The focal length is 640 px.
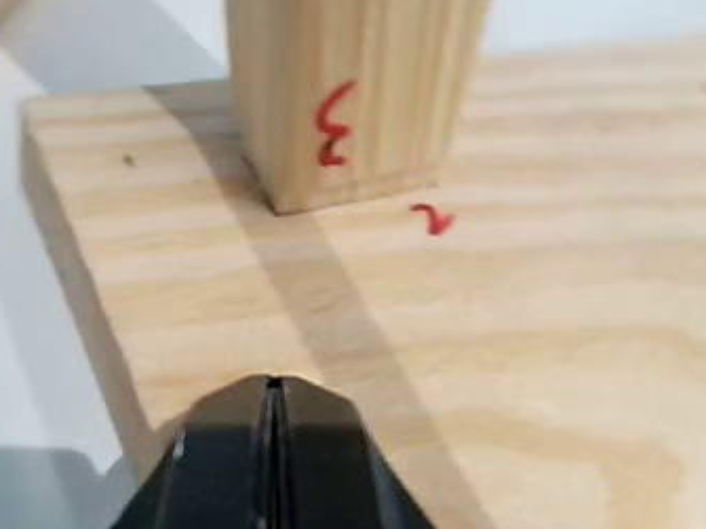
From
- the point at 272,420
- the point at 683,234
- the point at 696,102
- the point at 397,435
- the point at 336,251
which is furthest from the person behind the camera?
the point at 696,102

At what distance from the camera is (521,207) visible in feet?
0.48

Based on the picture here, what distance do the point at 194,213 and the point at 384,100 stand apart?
0.04 metres

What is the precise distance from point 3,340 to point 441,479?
0.260 ft

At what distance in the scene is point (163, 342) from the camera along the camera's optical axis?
4.27 inches

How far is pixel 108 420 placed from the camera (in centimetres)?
10.3

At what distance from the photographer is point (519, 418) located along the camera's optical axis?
114mm

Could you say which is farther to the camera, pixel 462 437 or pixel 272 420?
pixel 462 437

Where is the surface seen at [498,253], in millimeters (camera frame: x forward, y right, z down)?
(136, 29, -2)

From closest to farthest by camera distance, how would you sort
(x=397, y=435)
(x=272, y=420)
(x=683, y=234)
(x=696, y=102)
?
(x=272, y=420)
(x=397, y=435)
(x=683, y=234)
(x=696, y=102)

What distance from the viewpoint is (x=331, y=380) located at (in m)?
0.11

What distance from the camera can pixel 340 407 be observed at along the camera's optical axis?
0.274 feet

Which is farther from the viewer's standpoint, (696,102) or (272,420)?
(696,102)

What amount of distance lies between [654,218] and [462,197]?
44 millimetres

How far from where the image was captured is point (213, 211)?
0.414 ft

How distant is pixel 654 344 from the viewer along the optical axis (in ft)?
0.43

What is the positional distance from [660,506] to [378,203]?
76 mm

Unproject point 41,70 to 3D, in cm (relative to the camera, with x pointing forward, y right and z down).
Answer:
(14.1, -6.9, -4.2)

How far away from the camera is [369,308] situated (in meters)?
0.12

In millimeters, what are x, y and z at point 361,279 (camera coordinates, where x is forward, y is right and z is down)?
(125, 1, 3)

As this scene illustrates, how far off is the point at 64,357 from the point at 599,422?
0.10 m

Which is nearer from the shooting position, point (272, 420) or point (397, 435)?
point (272, 420)
